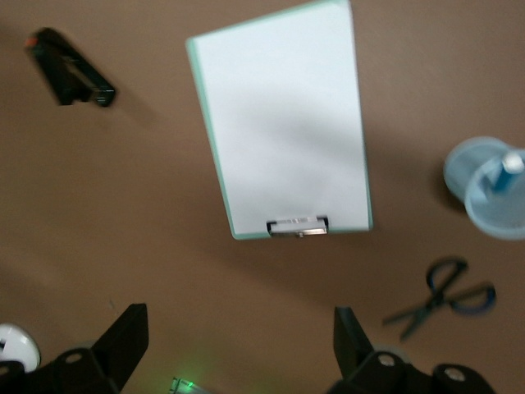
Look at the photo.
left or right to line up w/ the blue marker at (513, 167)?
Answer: Right
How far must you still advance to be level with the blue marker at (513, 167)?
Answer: Approx. 13.5 cm
